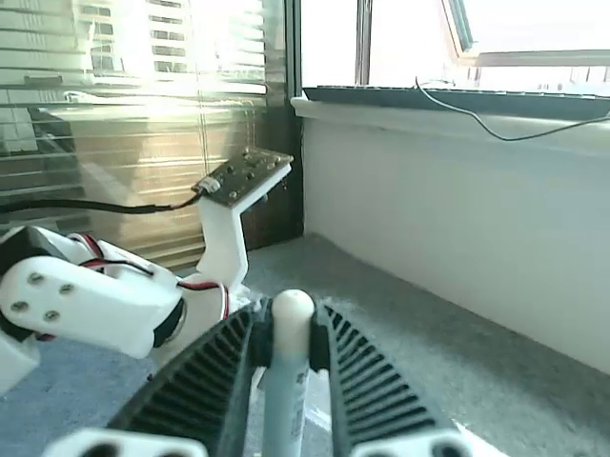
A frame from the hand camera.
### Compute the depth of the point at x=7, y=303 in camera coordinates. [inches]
6.0

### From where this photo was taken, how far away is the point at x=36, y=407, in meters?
0.447

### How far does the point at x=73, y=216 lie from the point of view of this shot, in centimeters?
66.7

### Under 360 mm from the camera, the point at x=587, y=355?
No

